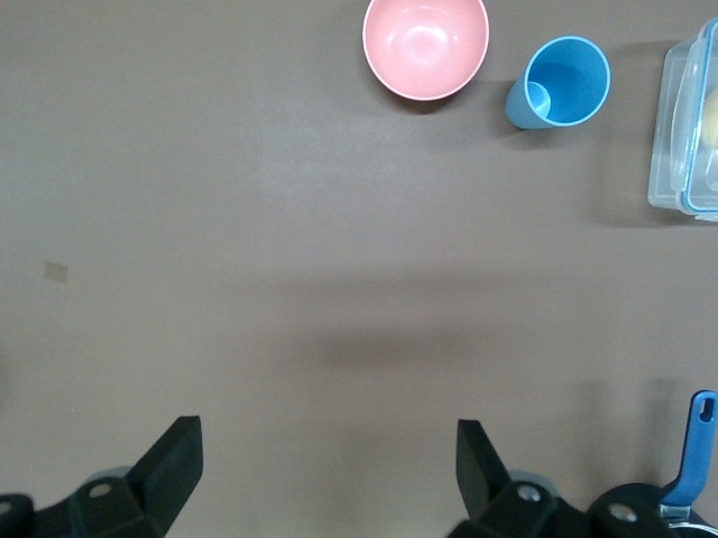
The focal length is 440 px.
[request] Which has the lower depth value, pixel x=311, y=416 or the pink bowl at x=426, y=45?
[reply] the pink bowl at x=426, y=45
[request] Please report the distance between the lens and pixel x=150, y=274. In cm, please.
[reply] approximately 56.0 cm
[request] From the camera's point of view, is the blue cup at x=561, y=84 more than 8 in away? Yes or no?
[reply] yes
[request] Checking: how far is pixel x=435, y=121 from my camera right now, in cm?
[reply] approximately 52.5 cm
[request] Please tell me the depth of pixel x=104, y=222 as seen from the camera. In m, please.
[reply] approximately 0.550 m
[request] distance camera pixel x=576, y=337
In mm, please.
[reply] approximately 566 mm
